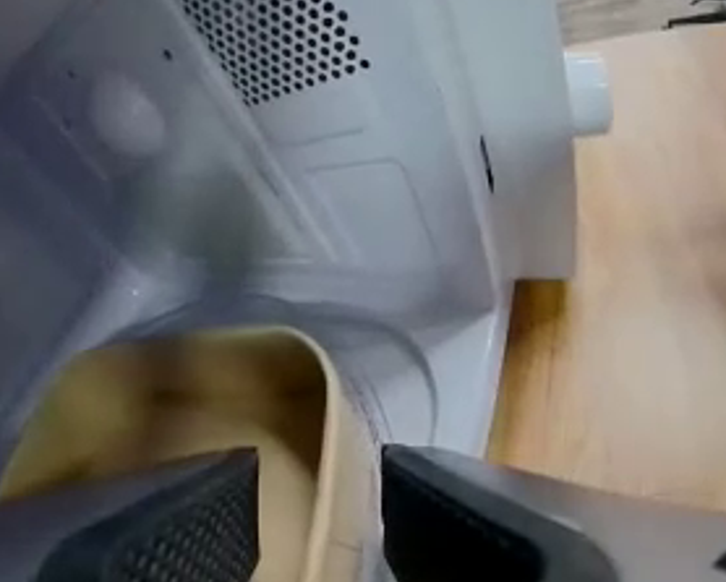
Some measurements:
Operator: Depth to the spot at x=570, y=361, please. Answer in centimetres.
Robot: 18.9cm
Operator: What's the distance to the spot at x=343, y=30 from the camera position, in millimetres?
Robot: 96mm
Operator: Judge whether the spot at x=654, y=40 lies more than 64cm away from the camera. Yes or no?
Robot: No
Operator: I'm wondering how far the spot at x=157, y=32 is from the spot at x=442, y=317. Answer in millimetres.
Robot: 161mm
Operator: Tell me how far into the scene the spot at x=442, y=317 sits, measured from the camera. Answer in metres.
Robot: 0.175m
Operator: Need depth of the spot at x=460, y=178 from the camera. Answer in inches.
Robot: 5.0in
